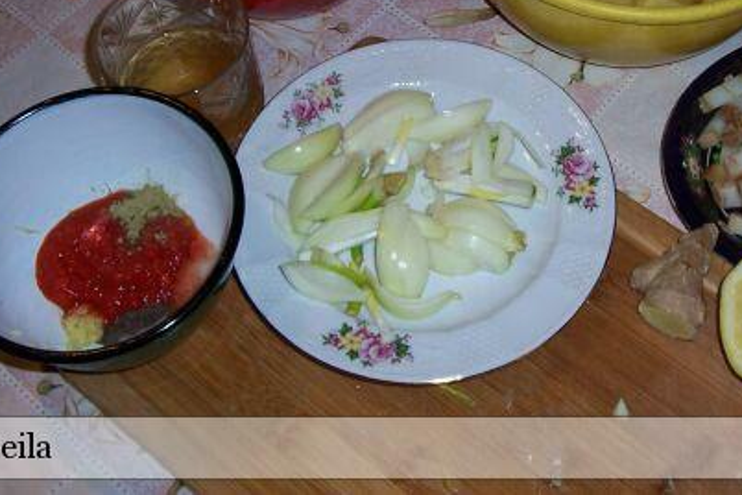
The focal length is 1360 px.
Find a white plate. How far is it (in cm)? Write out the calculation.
Pixel: (488, 296)
Opposite edges: (244, 229), (613, 204)
Apparent span = √((613 - 244)² + (229 - 204)²) = 370 px
Real span ≈ 20.0 cm
Depth = focal length × real span / apparent span = 1360 × 20.0 / 370 = 73.5 cm
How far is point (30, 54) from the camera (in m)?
0.82
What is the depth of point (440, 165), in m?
0.76
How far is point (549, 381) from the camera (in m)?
0.72
